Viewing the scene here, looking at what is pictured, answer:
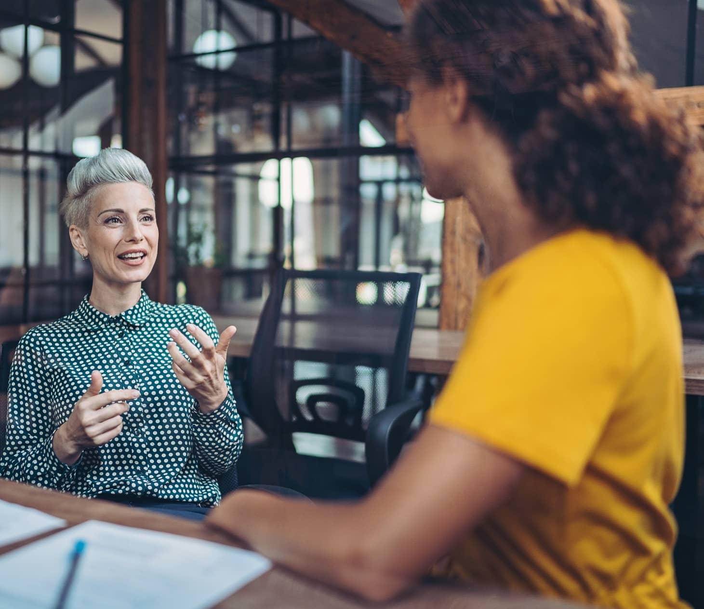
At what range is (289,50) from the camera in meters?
5.25

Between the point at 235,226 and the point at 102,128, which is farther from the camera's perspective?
the point at 235,226

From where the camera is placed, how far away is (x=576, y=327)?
1.82 feet

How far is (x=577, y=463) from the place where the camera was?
55cm

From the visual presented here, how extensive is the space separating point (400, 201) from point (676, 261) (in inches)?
286

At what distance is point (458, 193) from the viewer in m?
0.77

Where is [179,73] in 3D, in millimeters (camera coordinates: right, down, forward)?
(-1421, -1896, 5898)

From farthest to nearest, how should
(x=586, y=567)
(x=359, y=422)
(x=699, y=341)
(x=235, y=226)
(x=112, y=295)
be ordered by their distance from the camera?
(x=235, y=226), (x=699, y=341), (x=359, y=422), (x=112, y=295), (x=586, y=567)

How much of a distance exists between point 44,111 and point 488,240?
432 centimetres

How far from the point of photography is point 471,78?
736 mm

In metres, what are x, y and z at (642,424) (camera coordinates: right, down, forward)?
(0.26, 0.10, 0.63)

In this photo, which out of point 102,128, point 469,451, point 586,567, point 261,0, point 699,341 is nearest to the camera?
point 469,451

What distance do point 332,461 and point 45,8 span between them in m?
3.78

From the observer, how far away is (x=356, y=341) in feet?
7.18

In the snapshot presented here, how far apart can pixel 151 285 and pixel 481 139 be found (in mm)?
4014

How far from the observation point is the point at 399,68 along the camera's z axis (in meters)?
0.96

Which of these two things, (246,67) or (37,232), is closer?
(37,232)

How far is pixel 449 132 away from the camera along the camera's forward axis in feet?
2.41

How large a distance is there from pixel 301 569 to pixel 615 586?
0.29m

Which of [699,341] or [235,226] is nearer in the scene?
[699,341]

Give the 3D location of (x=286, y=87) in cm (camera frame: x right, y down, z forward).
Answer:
(-42, -142, 469)

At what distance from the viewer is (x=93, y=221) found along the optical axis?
136cm

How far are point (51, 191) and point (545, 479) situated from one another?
418 cm
